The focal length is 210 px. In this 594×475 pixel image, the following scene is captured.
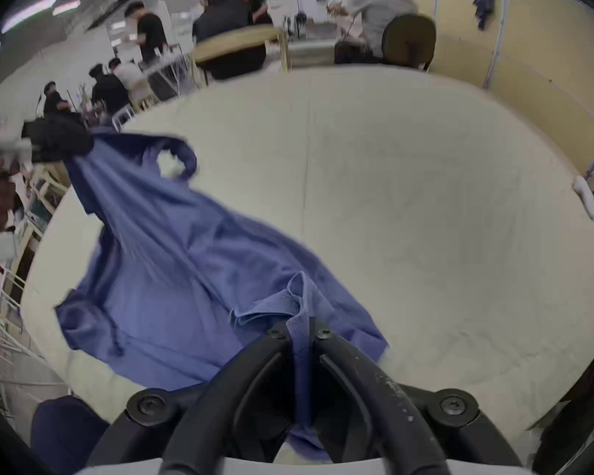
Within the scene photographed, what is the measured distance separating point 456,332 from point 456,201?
17.6cm

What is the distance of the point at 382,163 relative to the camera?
0.286 meters

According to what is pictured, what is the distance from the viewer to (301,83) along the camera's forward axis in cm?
56.6

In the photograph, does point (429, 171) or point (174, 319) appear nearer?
point (174, 319)

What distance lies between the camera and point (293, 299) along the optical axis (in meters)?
0.152

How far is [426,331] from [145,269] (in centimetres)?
30.2

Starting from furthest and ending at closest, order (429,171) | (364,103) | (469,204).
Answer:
1. (364,103)
2. (429,171)
3. (469,204)

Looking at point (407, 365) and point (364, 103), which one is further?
point (364, 103)

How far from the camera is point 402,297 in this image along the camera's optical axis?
0.182 metres

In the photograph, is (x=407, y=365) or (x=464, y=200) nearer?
(x=407, y=365)

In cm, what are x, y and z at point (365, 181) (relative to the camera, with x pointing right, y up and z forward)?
(9.3, 7.7, 26.9)

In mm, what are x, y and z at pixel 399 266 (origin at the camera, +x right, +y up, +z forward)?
(107, -31, 199)

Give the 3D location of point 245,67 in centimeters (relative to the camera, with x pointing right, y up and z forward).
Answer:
(-30.2, 94.5, 88.6)

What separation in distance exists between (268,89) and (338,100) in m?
0.271

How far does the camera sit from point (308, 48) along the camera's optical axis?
4.161 ft

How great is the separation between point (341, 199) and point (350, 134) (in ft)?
0.535

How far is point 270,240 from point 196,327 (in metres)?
0.109

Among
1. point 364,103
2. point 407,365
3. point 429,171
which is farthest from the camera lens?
point 364,103

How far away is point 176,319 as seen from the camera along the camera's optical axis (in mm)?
169

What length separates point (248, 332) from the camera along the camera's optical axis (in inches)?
6.08

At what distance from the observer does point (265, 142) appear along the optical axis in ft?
1.171

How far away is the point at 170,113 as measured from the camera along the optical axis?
0.630 metres

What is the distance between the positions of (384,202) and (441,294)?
0.428 ft
